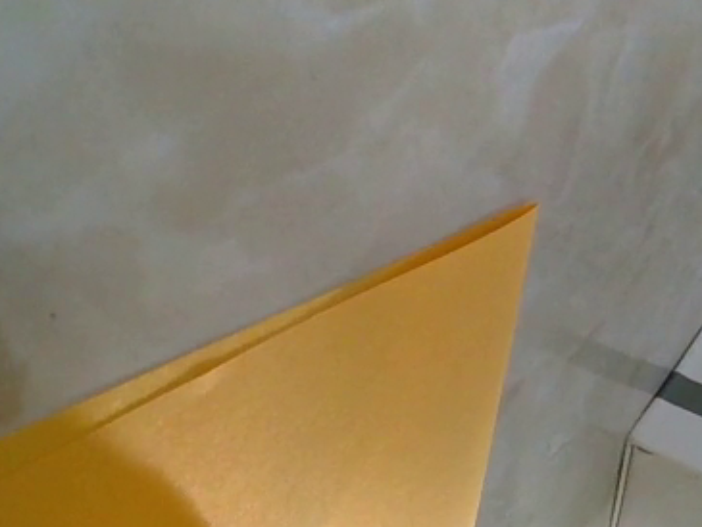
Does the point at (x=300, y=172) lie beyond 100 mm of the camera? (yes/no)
no
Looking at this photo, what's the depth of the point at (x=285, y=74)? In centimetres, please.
7.0 cm
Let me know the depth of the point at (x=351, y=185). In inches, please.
3.3 in
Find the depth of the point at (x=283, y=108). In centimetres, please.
7.1 cm
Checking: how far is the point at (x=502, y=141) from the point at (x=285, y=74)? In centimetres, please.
4.6 cm
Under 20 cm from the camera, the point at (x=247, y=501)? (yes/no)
yes
